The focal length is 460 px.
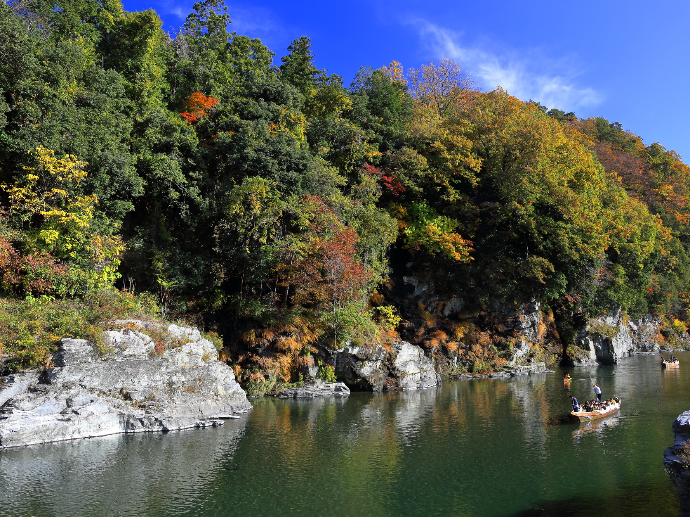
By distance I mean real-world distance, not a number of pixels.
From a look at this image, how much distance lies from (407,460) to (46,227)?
18.4m

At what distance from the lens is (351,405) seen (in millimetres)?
23435

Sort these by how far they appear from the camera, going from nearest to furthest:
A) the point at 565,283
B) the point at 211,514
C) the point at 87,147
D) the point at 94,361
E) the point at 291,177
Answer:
1. the point at 211,514
2. the point at 94,361
3. the point at 87,147
4. the point at 291,177
5. the point at 565,283

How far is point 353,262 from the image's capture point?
91.2ft

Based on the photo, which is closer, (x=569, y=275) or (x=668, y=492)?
(x=668, y=492)

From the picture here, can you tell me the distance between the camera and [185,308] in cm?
2597

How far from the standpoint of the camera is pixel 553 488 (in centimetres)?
1176

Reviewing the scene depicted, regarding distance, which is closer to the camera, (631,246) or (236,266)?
(236,266)

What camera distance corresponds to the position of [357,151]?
32.9 metres

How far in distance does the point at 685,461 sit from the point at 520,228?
86.2 ft

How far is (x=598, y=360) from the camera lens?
4180 centimetres

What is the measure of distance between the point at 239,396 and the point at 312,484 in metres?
10.1

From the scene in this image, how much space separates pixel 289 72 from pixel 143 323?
2697cm

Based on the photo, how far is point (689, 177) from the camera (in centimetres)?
6425

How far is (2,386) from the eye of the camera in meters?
16.3

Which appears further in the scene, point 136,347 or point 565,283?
point 565,283

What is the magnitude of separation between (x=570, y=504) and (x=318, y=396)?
1643 cm

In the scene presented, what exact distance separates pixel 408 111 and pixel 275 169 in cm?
1640

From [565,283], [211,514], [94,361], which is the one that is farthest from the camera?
[565,283]

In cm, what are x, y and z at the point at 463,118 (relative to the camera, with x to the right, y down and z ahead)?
(946, -1122, 3650)

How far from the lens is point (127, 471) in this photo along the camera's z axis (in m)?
13.2

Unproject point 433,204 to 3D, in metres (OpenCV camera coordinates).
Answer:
(6.96, -4.19, 35.76)

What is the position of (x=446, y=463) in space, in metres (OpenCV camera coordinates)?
(3.09, 6.25, 13.95)
